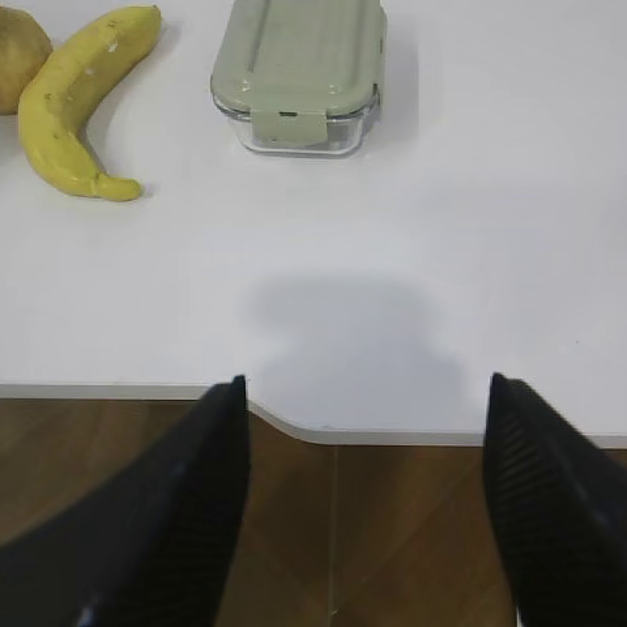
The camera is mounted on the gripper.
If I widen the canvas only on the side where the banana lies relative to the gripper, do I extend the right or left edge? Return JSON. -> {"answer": "left"}
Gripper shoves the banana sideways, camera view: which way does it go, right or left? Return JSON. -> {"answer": "left"}
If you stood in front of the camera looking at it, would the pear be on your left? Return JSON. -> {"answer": "no"}
